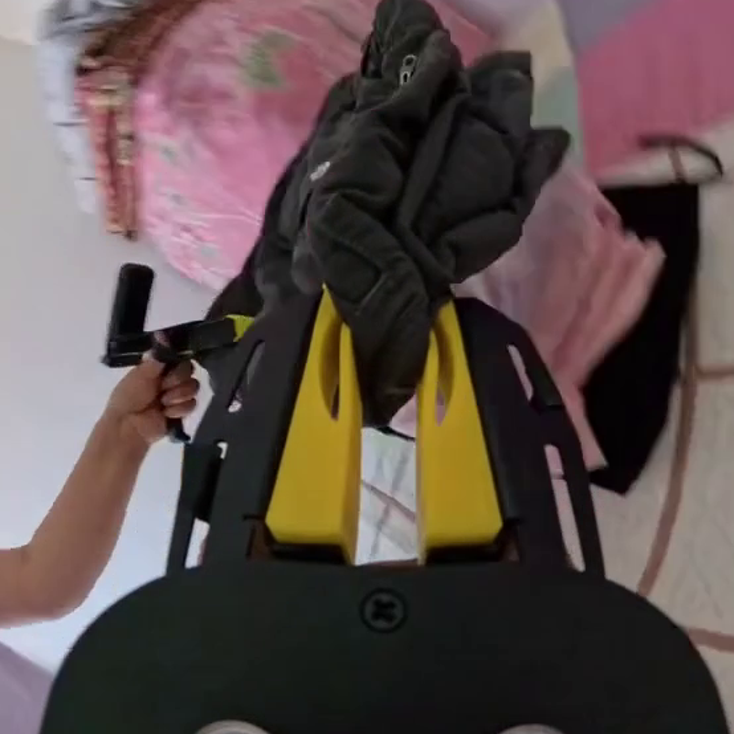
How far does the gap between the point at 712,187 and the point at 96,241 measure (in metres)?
1.82

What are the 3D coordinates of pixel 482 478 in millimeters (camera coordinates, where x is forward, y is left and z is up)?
(70, -23, -23)

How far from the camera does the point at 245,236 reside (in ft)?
2.97

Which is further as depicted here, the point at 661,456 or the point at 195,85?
the point at 195,85

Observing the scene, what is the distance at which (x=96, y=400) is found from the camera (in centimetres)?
128.1

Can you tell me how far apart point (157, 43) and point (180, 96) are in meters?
0.15

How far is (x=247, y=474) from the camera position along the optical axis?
0.07 m

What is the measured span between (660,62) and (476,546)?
0.70m

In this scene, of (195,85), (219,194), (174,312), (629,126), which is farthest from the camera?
(174,312)

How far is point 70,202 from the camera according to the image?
117.5 centimetres

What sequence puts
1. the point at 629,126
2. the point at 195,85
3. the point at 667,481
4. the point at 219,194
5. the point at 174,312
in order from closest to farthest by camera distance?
the point at 667,481 < the point at 629,126 < the point at 195,85 < the point at 219,194 < the point at 174,312

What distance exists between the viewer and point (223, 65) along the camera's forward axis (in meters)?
0.57

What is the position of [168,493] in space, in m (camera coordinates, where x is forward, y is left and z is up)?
(1.400, 0.834, -0.540)

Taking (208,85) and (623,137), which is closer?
(623,137)

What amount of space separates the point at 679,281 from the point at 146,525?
181.5 cm

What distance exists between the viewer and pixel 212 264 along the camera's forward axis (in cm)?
116.1

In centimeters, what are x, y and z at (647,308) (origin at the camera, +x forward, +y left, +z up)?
(27.5, -25.6, 5.0)

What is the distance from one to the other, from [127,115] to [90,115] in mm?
120

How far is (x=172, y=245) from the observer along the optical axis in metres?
1.18

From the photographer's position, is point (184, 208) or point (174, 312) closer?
point (184, 208)

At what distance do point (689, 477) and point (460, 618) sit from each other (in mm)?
340

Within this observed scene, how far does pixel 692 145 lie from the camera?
0.29m

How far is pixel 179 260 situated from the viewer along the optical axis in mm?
1275
